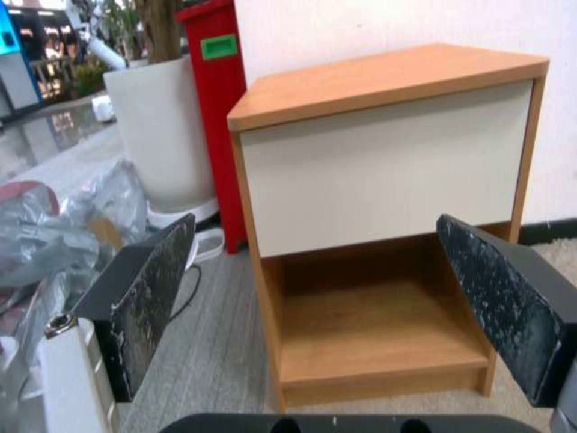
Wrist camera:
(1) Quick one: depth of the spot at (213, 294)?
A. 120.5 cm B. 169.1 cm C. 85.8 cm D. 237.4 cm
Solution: C
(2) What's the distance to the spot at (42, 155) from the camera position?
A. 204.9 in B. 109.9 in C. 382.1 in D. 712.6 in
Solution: B
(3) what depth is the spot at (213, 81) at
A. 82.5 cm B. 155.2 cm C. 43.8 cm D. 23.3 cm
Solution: A
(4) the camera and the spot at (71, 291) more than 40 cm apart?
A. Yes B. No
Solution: A
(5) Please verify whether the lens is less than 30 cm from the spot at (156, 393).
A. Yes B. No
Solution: B
